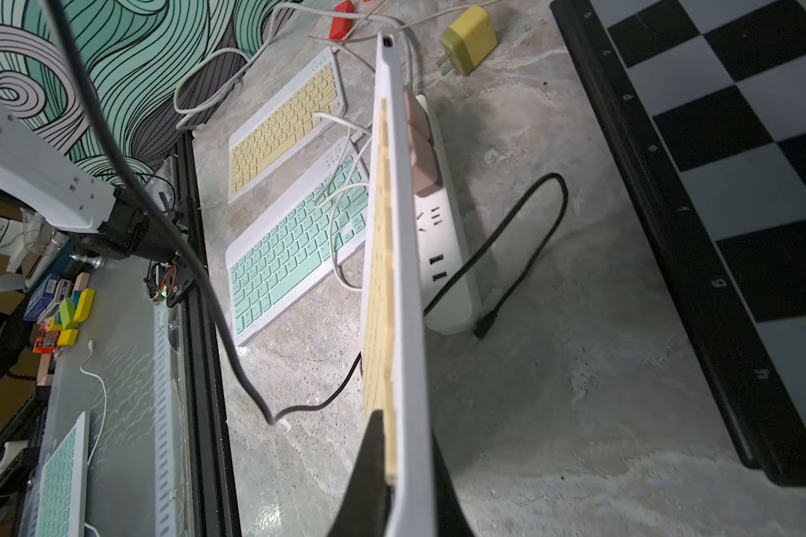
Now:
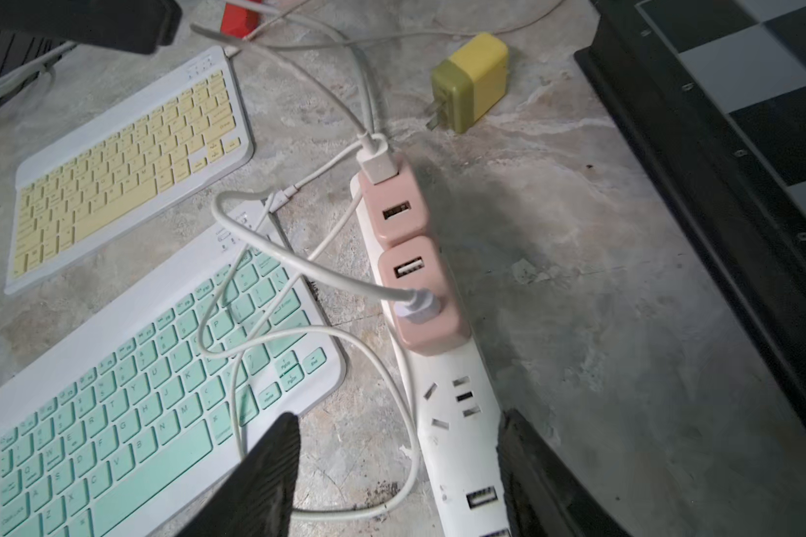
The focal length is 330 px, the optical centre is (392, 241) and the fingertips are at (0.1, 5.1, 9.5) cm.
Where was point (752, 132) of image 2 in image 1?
[618, 37]
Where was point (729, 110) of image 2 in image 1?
[609, 25]
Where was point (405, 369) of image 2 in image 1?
[410, 208]
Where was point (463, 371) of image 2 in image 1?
[437, 204]
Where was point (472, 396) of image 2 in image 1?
[439, 215]
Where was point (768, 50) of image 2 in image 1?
out of view
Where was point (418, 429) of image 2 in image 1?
[412, 234]
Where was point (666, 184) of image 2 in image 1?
[585, 85]
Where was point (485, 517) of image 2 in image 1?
[436, 267]
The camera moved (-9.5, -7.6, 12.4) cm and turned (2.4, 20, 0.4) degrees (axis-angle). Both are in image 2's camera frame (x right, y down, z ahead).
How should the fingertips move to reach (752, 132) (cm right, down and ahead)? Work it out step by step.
Match in image 1: (618, 37)
Lens distortion: small
With the camera's turn undone = (618, 37) rotated by (-2.4, -20, -0.4) degrees = (473, 83)
Shift in x = 473 − 752 = -279 px
Pixels from centre = 473 − 392 = 81 px
Depth = (focal length × move right − pixels from centre × move ahead) / shift = (330 × (-9.5) − 81 × 12.4) / (-279) = (-3135 − 1004.4) / (-279) = -4139.4 / (-279) = 14.8 cm
Right of the camera ≈ 16.2 cm
Down from the camera ≈ -4.6 cm
From the fingertips = (right, down, depth) − fingertips = (16.2, -4.6, 14.8) − (0.1, 5.1, 9.5) = (16.1, -9.7, 5.3) cm
Between the fingers? no
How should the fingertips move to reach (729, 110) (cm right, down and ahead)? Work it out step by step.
Match in image 1: (609, 25)
Lens distortion: small
With the camera's turn undone = (609, 25) rotated by (-2.4, -20, -0.4) degrees = (466, 71)
Shift in x = 466 − 729 = -263 px
Pixels from centre = 466 − 392 = 74 px
Depth = (focal length × move right − pixels from centre × move ahead) / shift = (330 × (-9.5) − 74 × 12.4) / (-263) = (-3135 − 917.6) / (-263) = -4052.6 / (-263) = 15.4 cm
Right of the camera ≈ 15.8 cm
Down from the camera ≈ -5.7 cm
From the fingertips = (right, down, depth) − fingertips = (15.8, -5.7, 15.4) − (0.1, 5.1, 9.5) = (15.7, -10.8, 5.9) cm
Between the fingers? no
